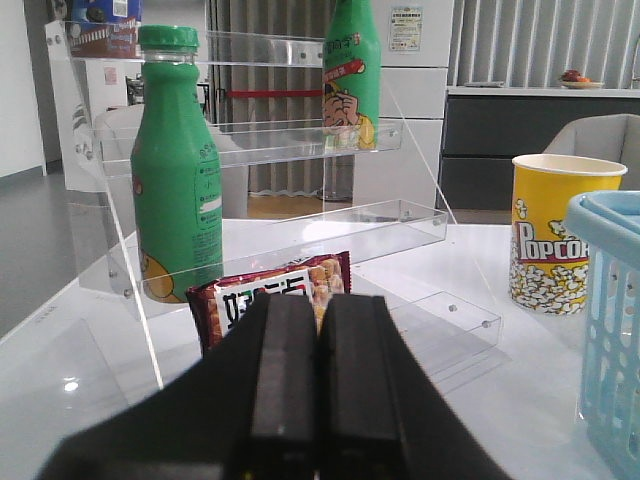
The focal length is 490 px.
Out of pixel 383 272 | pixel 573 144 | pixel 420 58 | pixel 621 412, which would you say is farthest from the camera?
pixel 420 58

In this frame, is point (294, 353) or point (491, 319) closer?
point (294, 353)

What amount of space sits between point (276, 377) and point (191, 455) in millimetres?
22

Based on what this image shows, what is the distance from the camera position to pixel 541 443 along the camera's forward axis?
38.6cm

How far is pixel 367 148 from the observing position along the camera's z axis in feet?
1.82

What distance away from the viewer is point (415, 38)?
11.142 ft

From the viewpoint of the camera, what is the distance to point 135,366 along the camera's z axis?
47.8cm

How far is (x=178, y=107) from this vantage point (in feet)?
1.16

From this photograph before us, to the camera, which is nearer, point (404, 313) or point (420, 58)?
point (404, 313)

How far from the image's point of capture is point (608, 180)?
53.1 centimetres

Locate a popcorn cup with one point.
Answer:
(555,230)

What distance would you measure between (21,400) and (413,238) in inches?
15.62

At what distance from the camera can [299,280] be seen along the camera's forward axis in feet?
1.27

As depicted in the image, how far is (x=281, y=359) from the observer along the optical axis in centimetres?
8.5

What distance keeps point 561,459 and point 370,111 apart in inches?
14.57

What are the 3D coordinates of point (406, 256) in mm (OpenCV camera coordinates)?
(136, 61, 778)

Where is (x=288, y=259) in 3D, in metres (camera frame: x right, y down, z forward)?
(-0.027, 0.035, 0.414)

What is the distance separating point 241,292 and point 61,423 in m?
0.19
